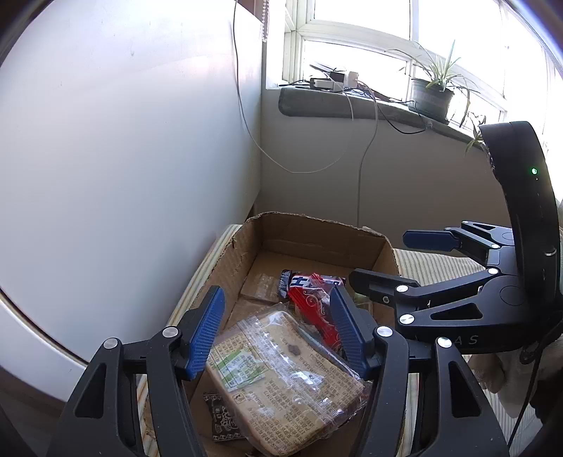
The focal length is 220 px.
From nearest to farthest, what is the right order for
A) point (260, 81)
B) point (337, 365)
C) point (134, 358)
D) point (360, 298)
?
1. point (134, 358)
2. point (337, 365)
3. point (360, 298)
4. point (260, 81)

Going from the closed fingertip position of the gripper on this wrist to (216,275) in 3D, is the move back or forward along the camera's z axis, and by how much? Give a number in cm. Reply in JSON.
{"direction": "forward", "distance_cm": 6.3}

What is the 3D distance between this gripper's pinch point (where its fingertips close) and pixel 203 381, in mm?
126

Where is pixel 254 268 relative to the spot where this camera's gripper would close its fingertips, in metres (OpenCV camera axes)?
(-0.028, 0.008, 0.134)

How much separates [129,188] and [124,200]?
0.012 m

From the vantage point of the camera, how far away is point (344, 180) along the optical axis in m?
0.599

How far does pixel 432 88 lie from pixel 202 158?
0.640 meters

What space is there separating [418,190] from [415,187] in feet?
0.053

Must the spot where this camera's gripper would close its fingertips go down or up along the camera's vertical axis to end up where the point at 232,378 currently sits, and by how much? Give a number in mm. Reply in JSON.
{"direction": "down", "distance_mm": 67}

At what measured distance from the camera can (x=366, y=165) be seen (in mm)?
558

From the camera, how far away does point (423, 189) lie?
21.82 inches

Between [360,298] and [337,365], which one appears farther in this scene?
[360,298]

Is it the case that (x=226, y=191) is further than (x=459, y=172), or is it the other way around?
(x=459, y=172)

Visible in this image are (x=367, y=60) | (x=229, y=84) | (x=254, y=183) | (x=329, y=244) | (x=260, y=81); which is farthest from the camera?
(x=367, y=60)

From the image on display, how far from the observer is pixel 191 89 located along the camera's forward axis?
0.208 metres

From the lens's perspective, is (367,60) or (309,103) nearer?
(309,103)

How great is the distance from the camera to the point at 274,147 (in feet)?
1.918

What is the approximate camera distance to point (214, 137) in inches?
11.98

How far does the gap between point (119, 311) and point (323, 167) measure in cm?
58.1

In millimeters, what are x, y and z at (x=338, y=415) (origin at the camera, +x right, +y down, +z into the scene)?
(39, 117, 98)

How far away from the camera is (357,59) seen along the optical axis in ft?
2.971

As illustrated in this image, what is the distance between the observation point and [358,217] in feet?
2.164

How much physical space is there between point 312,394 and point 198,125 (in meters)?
0.313

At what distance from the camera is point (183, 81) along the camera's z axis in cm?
18.5

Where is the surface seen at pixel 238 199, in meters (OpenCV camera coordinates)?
(-0.088, -0.076, 0.474)

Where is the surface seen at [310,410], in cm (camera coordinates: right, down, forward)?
(2.1, 11.3, 10.3)

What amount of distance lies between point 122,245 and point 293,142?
519 mm
